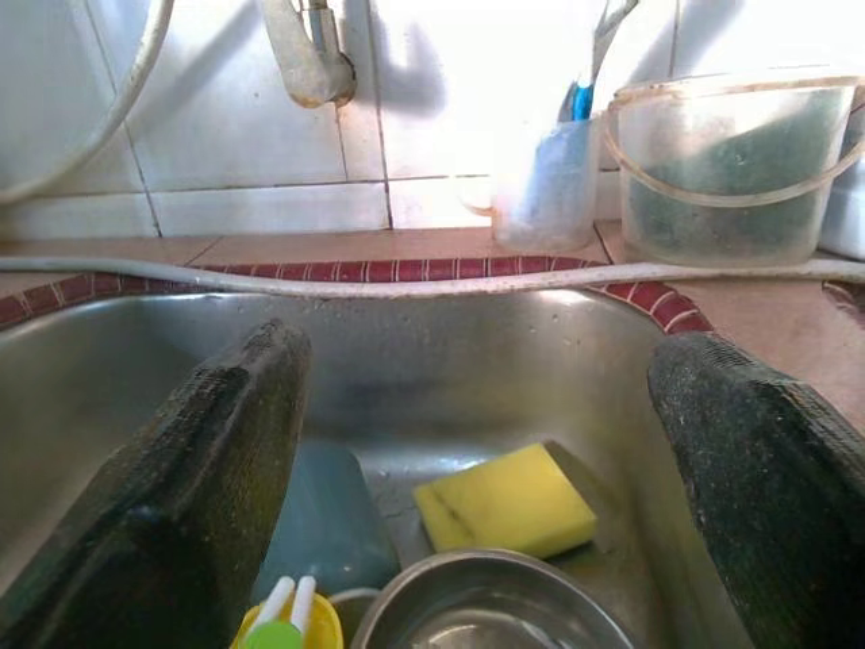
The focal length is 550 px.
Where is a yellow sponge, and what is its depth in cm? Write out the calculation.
Location: (506, 500)
Endpoints: (430, 541), (575, 489)
Span in pixels = sqrt((575 - 430)**2 + (541 - 489)**2) = 154 px
Actual span ~ 9.3 cm
Distance = focal length * actual span / span in pixels = 550 * 9.3 / 154 = 33.2 cm
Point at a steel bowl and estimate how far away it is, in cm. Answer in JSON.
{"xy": [493, 601], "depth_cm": 27.2}
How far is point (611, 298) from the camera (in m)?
0.302
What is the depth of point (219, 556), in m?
0.064
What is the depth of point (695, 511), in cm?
8.6
